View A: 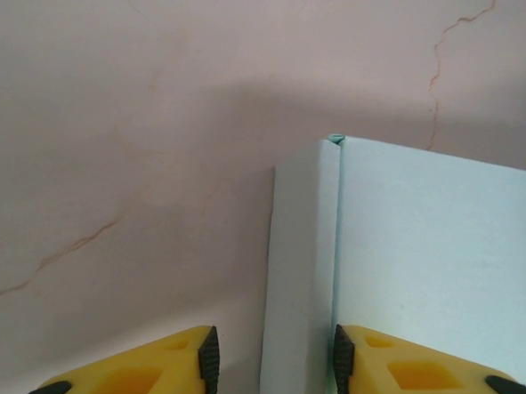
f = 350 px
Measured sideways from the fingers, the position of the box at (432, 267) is 5 centimetres right.
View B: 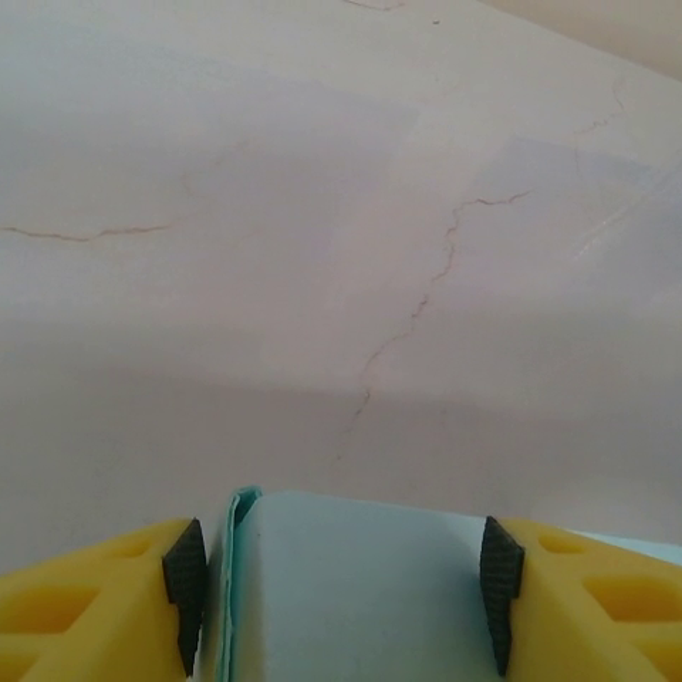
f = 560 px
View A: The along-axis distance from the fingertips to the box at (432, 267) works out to 2 centimetres.
